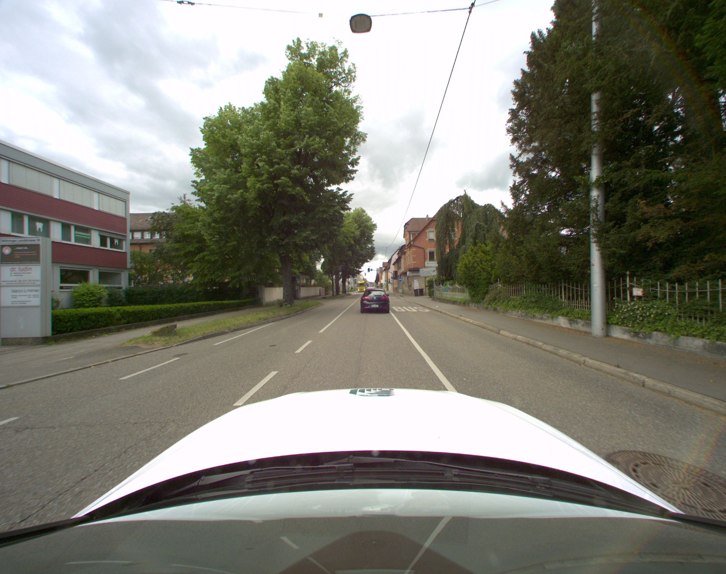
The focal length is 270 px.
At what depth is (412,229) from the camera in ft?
140

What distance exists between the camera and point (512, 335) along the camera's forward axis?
808cm

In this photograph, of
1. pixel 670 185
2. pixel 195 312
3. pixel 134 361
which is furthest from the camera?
pixel 195 312

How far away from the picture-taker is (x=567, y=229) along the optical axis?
8846 millimetres

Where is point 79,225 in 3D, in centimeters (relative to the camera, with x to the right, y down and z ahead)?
(-2166, -441, 2037)

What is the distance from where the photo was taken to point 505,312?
41.1 ft

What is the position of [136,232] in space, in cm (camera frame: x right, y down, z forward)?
(-3161, -706, 3706)

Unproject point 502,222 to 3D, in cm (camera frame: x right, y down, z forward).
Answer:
(565, -259, 1140)

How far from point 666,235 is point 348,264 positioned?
48657 mm

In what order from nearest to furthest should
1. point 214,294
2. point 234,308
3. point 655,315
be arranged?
point 655,315, point 234,308, point 214,294

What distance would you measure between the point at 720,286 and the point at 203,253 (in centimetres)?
2473

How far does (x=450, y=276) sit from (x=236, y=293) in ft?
75.8

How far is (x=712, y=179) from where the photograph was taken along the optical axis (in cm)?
437

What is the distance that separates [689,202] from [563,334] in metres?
3.76

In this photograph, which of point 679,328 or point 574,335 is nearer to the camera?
point 679,328

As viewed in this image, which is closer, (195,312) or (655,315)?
(655,315)

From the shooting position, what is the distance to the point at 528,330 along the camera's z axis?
27.2ft

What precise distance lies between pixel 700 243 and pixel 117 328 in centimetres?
1765

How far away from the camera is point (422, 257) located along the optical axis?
39510 millimetres

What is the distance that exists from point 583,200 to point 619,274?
2.14 m

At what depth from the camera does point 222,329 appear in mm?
10534

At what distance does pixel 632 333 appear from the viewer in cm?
641

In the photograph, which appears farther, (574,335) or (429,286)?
(429,286)
